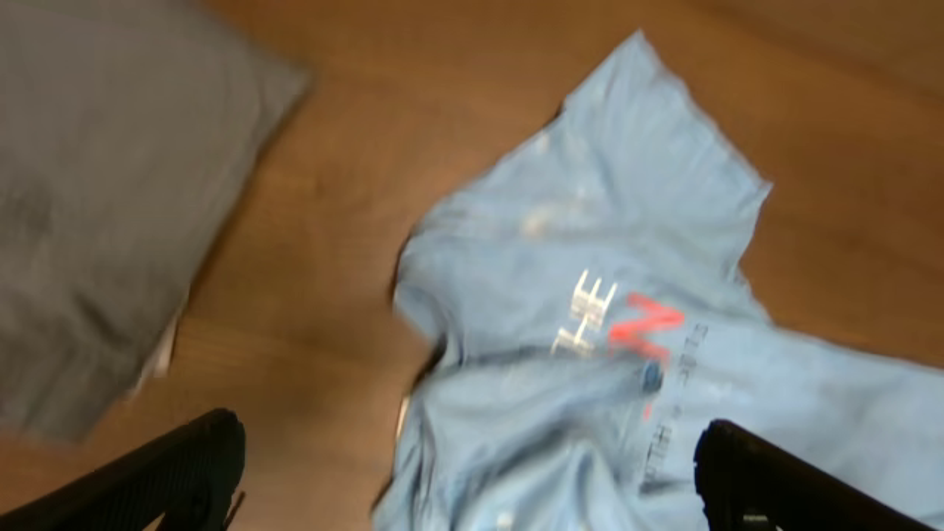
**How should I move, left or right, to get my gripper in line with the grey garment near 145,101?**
left

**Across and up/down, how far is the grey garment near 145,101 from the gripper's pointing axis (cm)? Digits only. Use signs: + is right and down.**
[-18.5, -3.9]

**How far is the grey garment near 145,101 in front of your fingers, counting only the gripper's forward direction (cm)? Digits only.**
21.0

